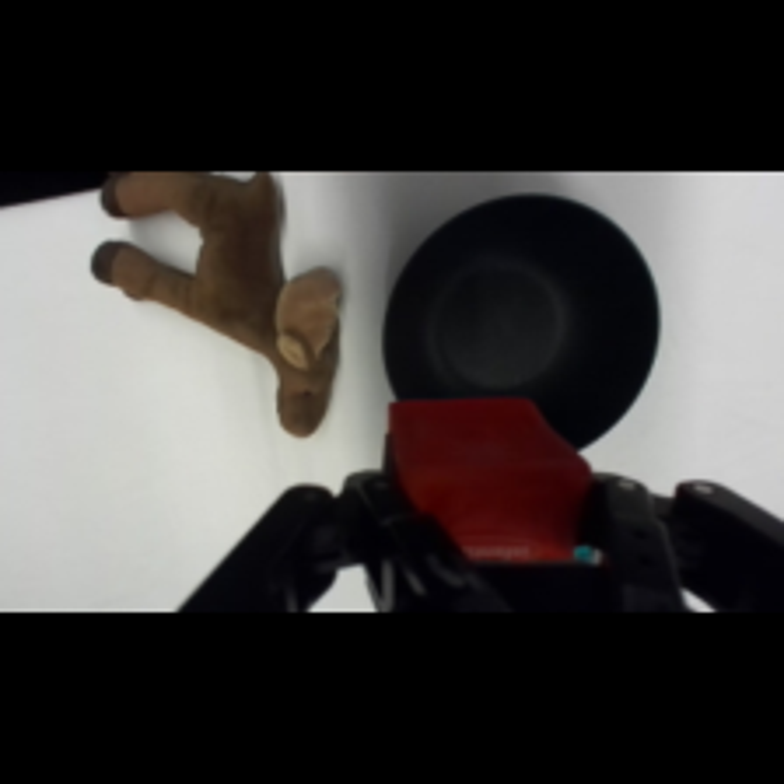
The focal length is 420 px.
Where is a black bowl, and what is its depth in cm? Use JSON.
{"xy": [544, 299], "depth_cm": 32.4}
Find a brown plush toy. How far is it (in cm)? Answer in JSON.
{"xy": [239, 288], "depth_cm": 30.1}
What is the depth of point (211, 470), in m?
0.375
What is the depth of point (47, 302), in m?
0.347
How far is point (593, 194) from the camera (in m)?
0.307
